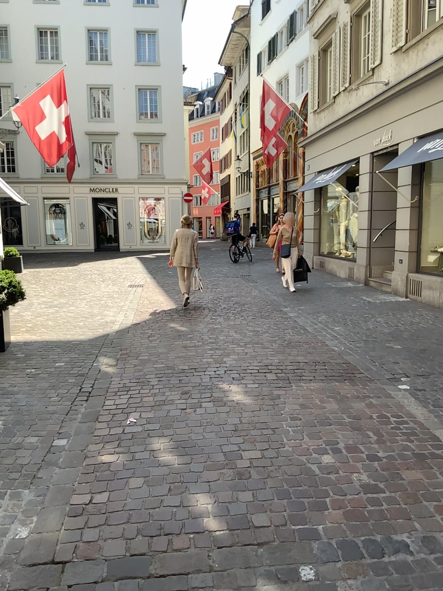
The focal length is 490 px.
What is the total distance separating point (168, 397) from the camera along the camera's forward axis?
4.30 m

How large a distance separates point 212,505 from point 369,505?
0.85 meters

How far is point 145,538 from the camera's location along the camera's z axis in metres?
2.43

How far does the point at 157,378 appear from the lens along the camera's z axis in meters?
4.78

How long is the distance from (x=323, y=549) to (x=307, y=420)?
58.9 inches

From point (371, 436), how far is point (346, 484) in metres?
0.74

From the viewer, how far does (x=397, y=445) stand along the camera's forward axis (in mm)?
3385

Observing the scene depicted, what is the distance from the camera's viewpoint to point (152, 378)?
479cm

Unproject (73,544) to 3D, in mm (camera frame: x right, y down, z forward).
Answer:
(-724, 1223, 2400)

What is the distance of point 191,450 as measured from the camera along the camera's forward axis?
331 cm

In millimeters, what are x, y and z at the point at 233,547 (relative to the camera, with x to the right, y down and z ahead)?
(51, 1207, 2346)

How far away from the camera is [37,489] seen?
2.90 m

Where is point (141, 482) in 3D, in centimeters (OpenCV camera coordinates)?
(-49, 112, 293)

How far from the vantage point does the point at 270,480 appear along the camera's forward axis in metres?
2.92

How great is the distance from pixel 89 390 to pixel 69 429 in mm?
821

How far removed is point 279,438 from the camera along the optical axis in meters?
3.46
